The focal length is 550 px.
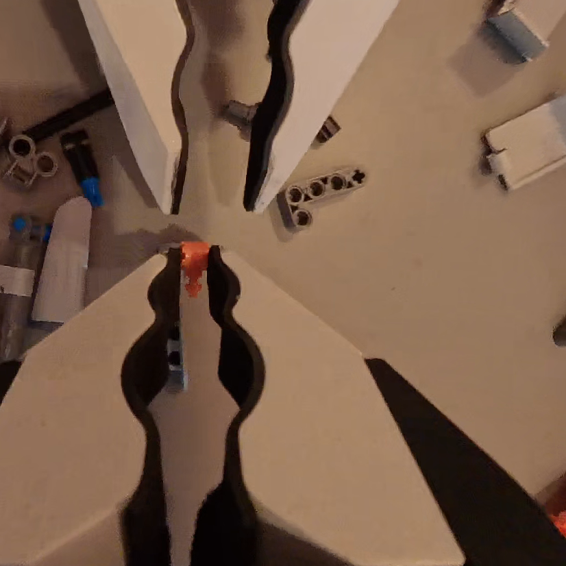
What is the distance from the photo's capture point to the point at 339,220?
0.664ft

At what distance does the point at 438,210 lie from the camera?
217 mm

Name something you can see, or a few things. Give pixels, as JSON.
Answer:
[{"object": "orange pin", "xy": [193, 267]}]

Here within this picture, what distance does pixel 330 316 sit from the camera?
0.651ft

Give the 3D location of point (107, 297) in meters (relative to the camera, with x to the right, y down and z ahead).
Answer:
(-0.036, 0.003, 0.106)

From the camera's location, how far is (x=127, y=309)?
10.3 centimetres

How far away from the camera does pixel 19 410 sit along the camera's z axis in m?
0.08

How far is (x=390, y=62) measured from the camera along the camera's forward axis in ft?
0.70

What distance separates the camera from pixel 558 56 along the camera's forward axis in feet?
0.79

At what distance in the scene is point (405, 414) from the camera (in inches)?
3.44
